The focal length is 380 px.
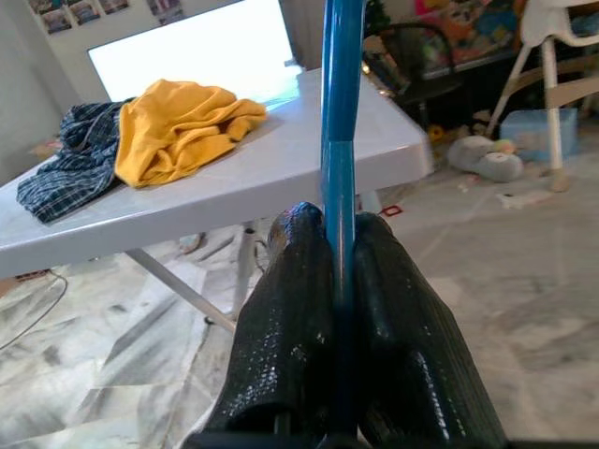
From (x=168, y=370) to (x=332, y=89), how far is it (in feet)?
4.460

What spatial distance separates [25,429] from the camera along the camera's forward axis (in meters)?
1.205

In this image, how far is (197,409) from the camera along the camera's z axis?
1.093 m

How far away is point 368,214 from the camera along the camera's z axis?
0.296ft

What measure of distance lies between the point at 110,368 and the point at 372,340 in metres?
1.534

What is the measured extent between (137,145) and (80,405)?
112.2 cm

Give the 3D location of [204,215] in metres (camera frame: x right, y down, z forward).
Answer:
(-0.110, -0.006, 0.442)

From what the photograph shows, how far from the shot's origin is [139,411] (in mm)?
1147

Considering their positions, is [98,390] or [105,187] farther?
[98,390]

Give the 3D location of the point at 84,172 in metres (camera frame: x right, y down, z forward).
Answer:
(-0.330, -0.074, 0.579)

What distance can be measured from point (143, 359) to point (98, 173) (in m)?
0.979

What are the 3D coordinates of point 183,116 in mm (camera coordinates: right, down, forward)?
(-166, -150, 543)

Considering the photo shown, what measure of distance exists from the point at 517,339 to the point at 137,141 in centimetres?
103.3

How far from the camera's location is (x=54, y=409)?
1247 millimetres

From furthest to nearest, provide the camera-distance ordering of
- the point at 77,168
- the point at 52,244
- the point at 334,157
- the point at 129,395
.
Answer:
1. the point at 129,395
2. the point at 77,168
3. the point at 52,244
4. the point at 334,157

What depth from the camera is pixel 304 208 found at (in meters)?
0.092

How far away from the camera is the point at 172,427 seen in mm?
1067

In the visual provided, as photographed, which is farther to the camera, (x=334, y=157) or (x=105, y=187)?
(x=105, y=187)

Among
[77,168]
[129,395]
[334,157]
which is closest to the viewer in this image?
[334,157]

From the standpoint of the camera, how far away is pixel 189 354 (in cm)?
129.3

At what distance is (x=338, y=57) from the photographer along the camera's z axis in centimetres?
8.4

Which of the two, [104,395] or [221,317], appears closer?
[221,317]

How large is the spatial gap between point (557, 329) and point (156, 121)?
1087 mm
